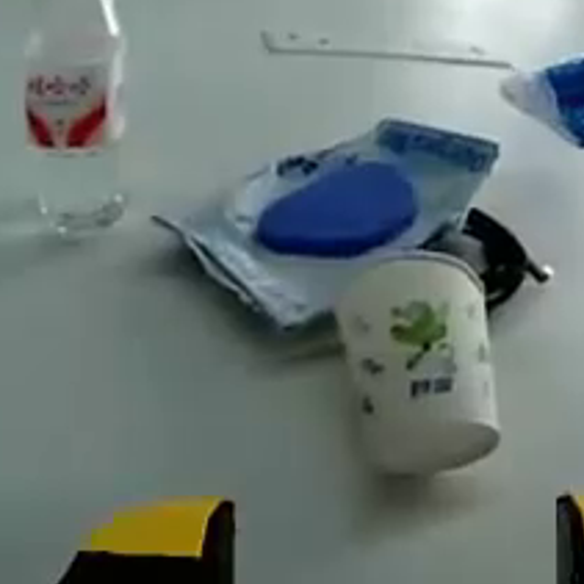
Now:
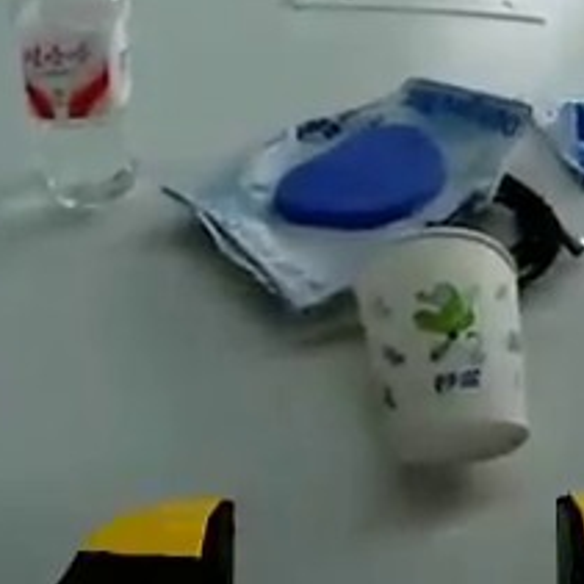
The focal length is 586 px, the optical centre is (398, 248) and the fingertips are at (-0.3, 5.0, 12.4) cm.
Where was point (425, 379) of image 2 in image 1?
[401, 386]
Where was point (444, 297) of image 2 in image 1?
[417, 313]
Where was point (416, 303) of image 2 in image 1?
[392, 318]
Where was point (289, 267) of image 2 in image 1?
[272, 290]
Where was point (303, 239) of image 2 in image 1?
[284, 266]
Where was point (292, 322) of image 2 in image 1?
[276, 340]
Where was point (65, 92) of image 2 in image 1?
[64, 122]
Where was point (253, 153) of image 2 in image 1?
[236, 187]
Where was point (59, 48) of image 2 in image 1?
[61, 79]
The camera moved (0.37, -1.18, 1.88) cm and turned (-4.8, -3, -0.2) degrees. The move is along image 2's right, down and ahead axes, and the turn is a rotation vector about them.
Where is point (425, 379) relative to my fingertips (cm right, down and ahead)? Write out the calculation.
Match in image 1: (401, 386)
Lens distortion: small
Without the rotation = (401, 386) rotated by (4.8, 3, 0.2) degrees = (431, 335)
Disparity in y = 335 − 379 = -44 px
Pixels from centre = 335 − 248 = 87 px
Depth = (focal length × move down − pixels from centre × move ahead) ÷ disparity = (586 × (-1.18) − 87 × 1.88) ÷ (-44) = (-691.48 − 163.56) ÷ (-44) = -855.04 ÷ (-44) = 19.4 cm
Right of the camera = (x − centre x) × depth ÷ focal length = (425 − 398) × 19.4 ÷ 586 = 0.9 cm
Down from the camera = (y − centre y) × depth ÷ focal length = (379 − 248) × 19.4 ÷ 586 = 4.3 cm
Offset = (right, down, depth) − fingertips = (0.9, 4.3, 19.4) − (-0.3, 5.0, 12.4) = (1.2, -0.7, 7.0) cm
Between the fingers? no
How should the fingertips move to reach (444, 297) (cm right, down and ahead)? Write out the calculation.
Match in image 1: (417, 313)
Lens distortion: small
Without the rotation = (417, 313) rotated by (4.8, 3, 0.2) degrees = (447, 264)
Disparity in y = 264 − 297 = -33 px
Pixels from centre = 264 − 248 = 16 px
Depth = (focal length × move down − pixels from centre × move ahead) ÷ disparity = (586 × (-1.18) − 16 × 1.88) ÷ (-33) = (-691.48 − 30.08) ÷ (-33) = -721.56 ÷ (-33) = 21.9 cm
Right of the camera = (x − centre x) × depth ÷ focal length = (444 − 398) × 21.9 ÷ 586 = 1.7 cm
Down from the camera = (y − centre y) × depth ÷ focal length = (297 − 248) × 21.9 ÷ 586 = 1.8 cm
Offset = (right, down, depth) − fingertips = (1.7, 1.8, 21.9) − (-0.3, 5.0, 12.4) = (2.0, -3.2, 9.5) cm
Between the fingers? no
